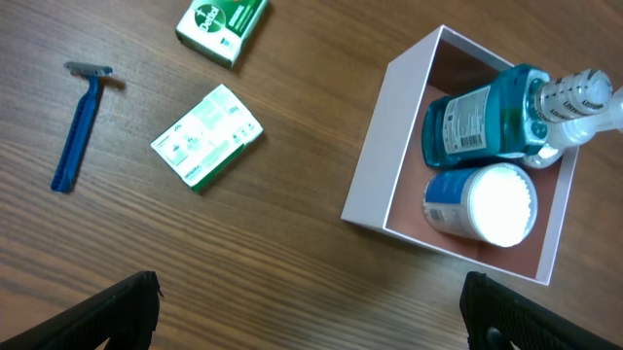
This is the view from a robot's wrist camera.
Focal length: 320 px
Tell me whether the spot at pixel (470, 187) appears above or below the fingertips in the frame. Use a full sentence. The spot at pixel (470, 187) appears above the fingertips in the frame.
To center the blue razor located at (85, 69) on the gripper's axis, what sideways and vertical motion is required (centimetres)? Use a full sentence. To center the blue razor located at (85, 69) on the tool axis, the gripper moves 19.2 centimetres to the left and 3.6 centimetres up.
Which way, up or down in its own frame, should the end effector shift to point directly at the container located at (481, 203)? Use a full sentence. For pointing at the container located at (481, 203), the required vertical shift in the end effector's frame is down.
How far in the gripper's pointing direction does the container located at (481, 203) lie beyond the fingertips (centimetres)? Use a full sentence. Along where the gripper points, the separation between its tips and the container located at (481, 203) is 18.3 centimetres.
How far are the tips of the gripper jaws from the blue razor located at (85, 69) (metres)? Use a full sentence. The distance separating the blue razor located at (85, 69) from the fingertips is 0.284 metres.
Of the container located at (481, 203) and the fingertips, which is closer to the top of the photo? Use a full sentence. The container located at (481, 203) is closer to the top edge than the fingertips.
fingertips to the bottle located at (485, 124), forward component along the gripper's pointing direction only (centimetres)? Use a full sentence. For the fingertips to be even with the bottle located at (485, 124), the arm must advance 20.0 centimetres.
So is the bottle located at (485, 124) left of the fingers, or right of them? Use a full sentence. Measured against the claw, the bottle located at (485, 124) lies right.
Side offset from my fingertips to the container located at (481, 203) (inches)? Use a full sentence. The TCP must translate sideways to align with the container located at (481, 203), by 6.3 inches to the right.
